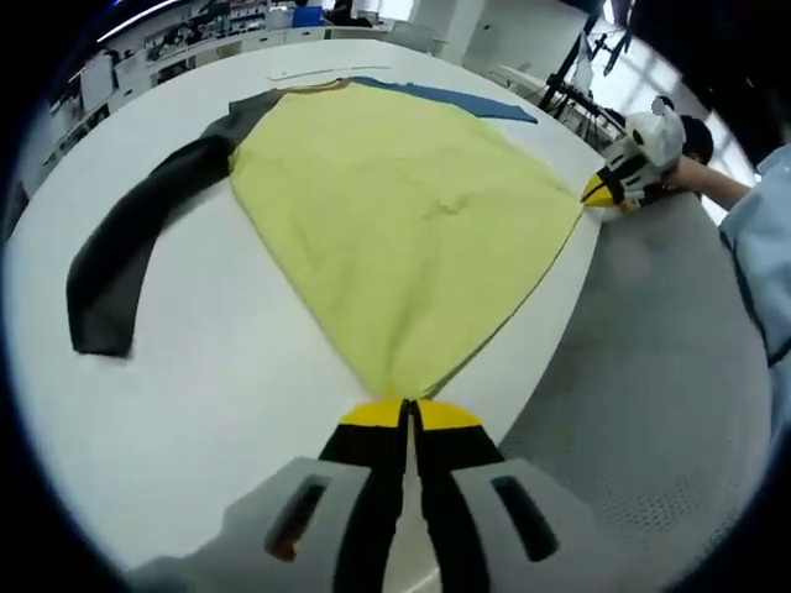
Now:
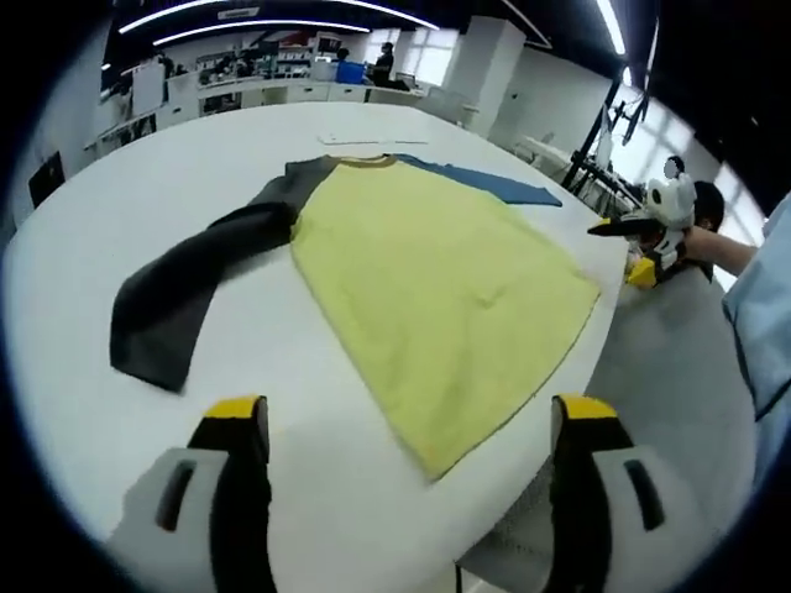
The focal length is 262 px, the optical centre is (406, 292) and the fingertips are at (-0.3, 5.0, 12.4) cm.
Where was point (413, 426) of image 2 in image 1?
[368, 353]
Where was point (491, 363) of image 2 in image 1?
[459, 277]
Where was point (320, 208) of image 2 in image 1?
[264, 139]
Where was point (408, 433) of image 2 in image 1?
[362, 364]
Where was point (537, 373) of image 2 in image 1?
[514, 289]
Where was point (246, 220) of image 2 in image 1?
[182, 160]
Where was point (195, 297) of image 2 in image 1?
[138, 252]
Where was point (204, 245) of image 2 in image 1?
[142, 193]
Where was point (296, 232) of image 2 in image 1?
[234, 163]
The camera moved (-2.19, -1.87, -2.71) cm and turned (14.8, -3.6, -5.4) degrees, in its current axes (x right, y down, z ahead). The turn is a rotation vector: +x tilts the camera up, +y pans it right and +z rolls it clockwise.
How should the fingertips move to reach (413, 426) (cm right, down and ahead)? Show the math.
In image 1: (368, 353)
Lens distortion: small
With the camera's turn undone = (368, 353) rotated by (-14.8, 3.6, 5.4) degrees = (372, 426)
Shift in x = 372 - 413 = -41 px
Pixels from centre = 372 - 406 = -34 px
Depth = (focal length * move right - pixels from centre * move ahead) / shift = (262 * (-2.19) - (-34) * (-2.71)) / (-41) = (-573.78 - 92.14) / (-41) = -665.92 / (-41) = 16.2 cm
Right of the camera ≈ 0.5 cm
Down from the camera ≈ 9.2 cm
Offset = (right, down, depth) - fingertips = (0.5, 9.2, 16.2) - (-0.3, 5.0, 12.4) = (0.8, 4.2, 3.8) cm
Between the fingers? no
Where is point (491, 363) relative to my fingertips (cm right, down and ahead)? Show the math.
In image 1: (459, 277)
Lens distortion: too large to triangulate
Depth ≈ 20.0 cm
Right of the camera ≈ 6.9 cm
Down from the camera ≈ 5.9 cm
Offset = (right, down, depth) - fingertips = (6.9, 5.9, 20.0) - (-0.3, 5.0, 12.4) = (7.2, 0.9, 7.6) cm
Between the fingers? no
